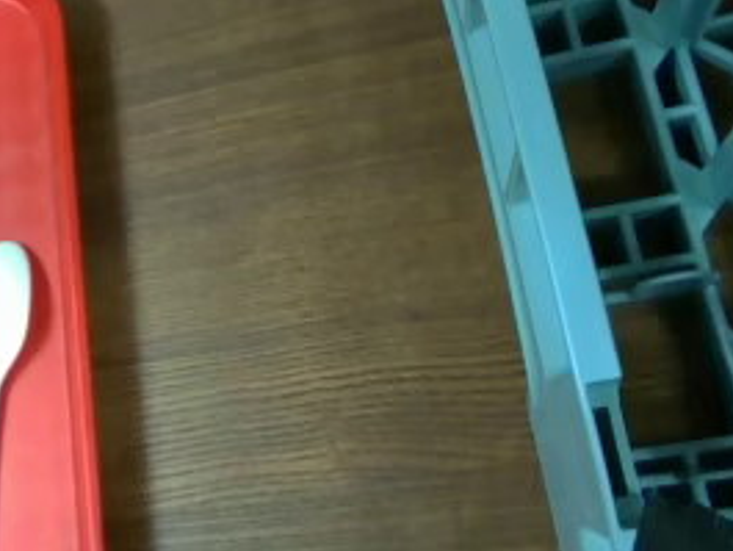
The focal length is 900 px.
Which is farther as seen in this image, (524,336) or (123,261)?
(123,261)

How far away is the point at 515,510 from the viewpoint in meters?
0.29

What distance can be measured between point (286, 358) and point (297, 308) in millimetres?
17

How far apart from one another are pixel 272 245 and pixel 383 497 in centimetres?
9.1

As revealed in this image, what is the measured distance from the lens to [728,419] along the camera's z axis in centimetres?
28.4

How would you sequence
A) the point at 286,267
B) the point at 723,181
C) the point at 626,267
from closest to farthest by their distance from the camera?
the point at 723,181
the point at 626,267
the point at 286,267

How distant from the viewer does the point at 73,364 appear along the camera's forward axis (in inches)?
12.03

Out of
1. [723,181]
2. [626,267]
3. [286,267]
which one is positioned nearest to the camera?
[723,181]

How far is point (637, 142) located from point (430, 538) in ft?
0.46

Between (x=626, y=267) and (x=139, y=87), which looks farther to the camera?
(x=139, y=87)

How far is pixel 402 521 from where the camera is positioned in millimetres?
295

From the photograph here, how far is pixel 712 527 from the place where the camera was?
3.57 inches

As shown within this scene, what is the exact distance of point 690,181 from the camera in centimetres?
28.6

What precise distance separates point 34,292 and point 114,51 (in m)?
0.10

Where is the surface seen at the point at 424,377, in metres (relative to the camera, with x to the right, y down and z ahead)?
(0.017, 0.033, 0.301)

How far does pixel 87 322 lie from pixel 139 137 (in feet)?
0.24

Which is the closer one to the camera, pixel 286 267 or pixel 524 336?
pixel 524 336

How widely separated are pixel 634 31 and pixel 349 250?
0.11 meters

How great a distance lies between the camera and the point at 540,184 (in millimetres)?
205

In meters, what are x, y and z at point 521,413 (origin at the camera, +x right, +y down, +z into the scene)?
(0.046, 0.042, 0.296)

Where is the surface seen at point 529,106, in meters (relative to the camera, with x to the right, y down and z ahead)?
(0.036, -0.038, 0.208)

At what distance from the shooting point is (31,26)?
0.34m

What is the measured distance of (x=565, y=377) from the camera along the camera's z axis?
21.1 cm
